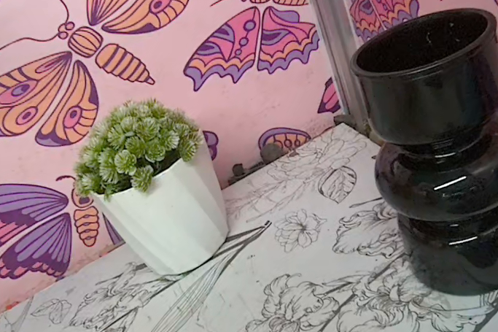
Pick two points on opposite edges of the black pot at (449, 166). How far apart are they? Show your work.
Real size ≈ 19.7 cm
Edges: (416, 19), (481, 292)
Apparent size = sqrt((481 - 416)^2 + (292 - 19)^2) = 281 px
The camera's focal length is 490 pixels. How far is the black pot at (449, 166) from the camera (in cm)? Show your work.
Distance from the camera = focal length * real size / apparent size = 490 * 19.7 / 281 = 34.4 cm
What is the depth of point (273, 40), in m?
0.660
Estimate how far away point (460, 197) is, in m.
0.335
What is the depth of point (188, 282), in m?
0.536
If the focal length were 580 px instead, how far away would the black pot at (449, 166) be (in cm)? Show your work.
Distance from the camera = focal length * real size / apparent size = 580 * 19.7 / 281 = 40.7 cm
